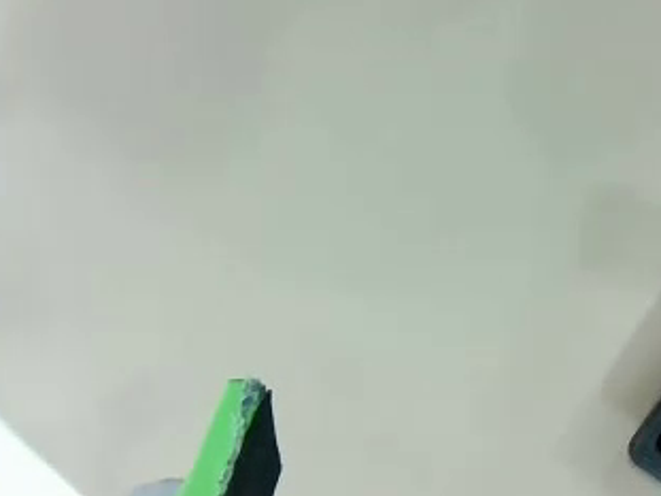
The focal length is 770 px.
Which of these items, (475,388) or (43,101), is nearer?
(475,388)

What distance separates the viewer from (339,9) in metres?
0.340

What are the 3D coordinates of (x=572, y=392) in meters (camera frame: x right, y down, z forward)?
(0.106, 0.066, 0.326)

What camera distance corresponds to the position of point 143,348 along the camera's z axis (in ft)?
1.217

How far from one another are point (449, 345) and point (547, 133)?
104 mm

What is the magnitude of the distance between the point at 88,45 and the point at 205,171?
0.305 ft

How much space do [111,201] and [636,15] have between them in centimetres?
26.5

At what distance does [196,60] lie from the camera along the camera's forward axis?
1.169 feet

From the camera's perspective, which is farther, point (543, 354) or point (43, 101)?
point (43, 101)

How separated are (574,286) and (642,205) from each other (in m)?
0.047

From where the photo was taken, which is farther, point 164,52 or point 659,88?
point 164,52

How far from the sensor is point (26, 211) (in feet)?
1.253

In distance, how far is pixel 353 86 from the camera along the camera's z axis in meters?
0.340

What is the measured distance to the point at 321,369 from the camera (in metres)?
0.351

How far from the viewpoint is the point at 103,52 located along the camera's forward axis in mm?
367

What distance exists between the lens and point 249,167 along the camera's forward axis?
0.353 meters

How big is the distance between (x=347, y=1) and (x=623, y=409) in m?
0.225

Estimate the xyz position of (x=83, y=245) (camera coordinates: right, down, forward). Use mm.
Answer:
(-125, 1, 375)

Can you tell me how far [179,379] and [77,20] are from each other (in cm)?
18.7

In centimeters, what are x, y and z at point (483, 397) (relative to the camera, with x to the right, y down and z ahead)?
(6.7, 6.8, 33.5)

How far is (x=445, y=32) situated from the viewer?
33.0 centimetres

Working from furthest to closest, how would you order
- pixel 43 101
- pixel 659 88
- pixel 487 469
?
pixel 43 101 > pixel 487 469 > pixel 659 88

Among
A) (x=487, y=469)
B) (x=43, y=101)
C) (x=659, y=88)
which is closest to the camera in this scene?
(x=659, y=88)
